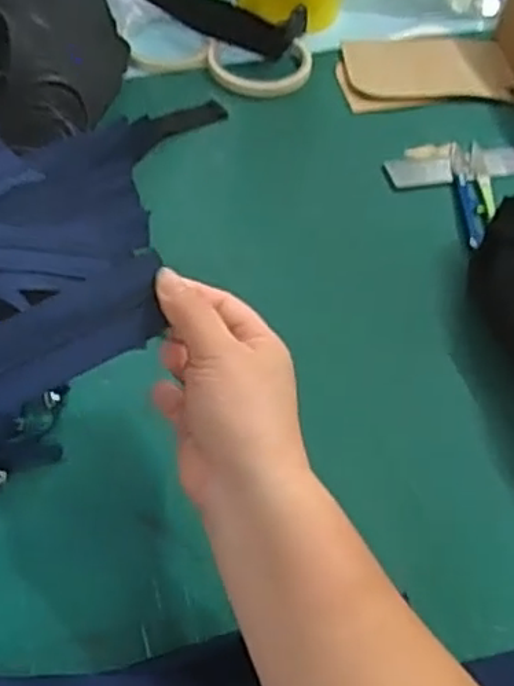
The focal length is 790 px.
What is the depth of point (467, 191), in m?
0.60
